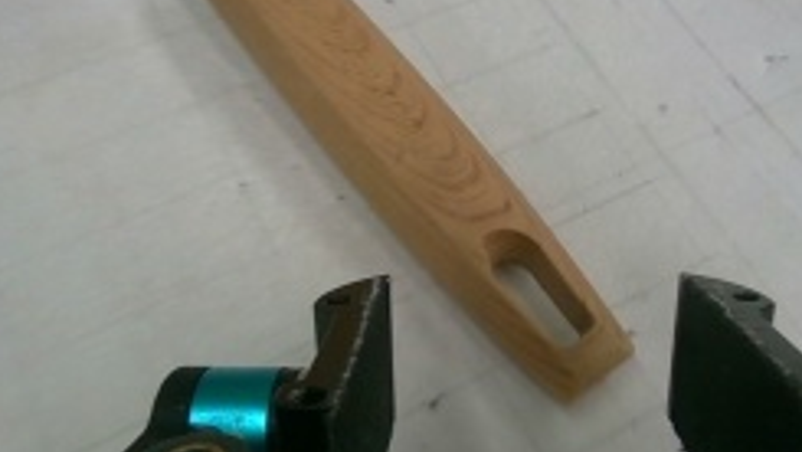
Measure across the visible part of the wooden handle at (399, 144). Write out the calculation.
Real size ≈ 2.1 cm
Opposite edges: (357, 182), (446, 105)
Size in pixels = sqrt((446 - 357)^2 + (182 - 105)^2) = 118 px
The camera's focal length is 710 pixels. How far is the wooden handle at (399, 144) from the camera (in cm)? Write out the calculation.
Depth = focal length * real size / size in pixels = 710 * 2.1 / 118 = 12.6 cm
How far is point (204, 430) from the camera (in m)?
0.071
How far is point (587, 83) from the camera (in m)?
0.152
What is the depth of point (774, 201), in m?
0.143
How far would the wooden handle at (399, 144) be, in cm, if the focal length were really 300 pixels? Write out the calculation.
Depth = focal length * real size / size in pixels = 300 * 2.1 / 118 = 5.3 cm
